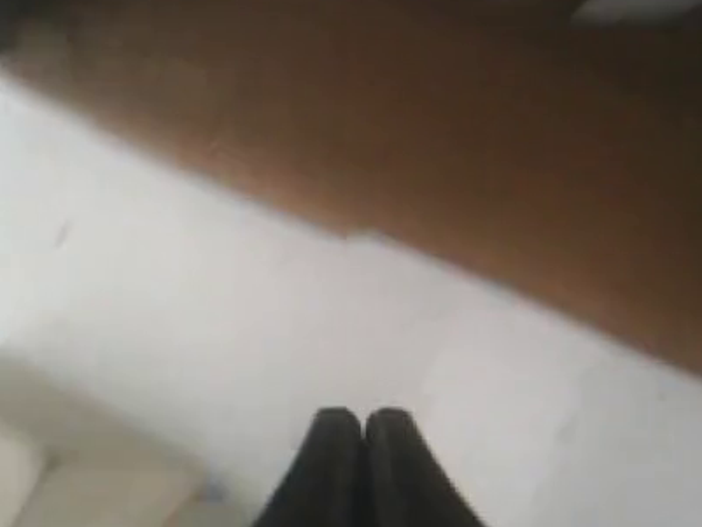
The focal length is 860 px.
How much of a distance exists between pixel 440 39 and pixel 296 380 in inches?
3.22

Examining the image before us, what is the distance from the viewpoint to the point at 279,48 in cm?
19.9

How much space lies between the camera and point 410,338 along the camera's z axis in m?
0.174

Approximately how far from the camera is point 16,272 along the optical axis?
0.640ft

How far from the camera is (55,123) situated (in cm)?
20.6

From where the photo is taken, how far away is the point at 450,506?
9.1 centimetres

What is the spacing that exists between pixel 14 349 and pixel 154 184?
4.7 centimetres

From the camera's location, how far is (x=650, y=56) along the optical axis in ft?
0.601

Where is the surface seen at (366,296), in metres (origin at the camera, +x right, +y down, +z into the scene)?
(0.003, 0.007, 0.178)

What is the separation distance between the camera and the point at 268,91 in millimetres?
195

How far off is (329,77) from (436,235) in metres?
0.045

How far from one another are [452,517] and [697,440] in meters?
0.087

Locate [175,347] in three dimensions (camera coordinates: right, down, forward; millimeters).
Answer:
(-37, 18, 182)

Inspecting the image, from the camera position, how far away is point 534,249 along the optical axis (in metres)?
0.174

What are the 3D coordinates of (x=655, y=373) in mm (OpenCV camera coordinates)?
(57, 21, 163)

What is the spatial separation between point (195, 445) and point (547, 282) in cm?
7.8

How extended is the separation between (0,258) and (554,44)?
0.434 feet

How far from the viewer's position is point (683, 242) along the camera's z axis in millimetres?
169
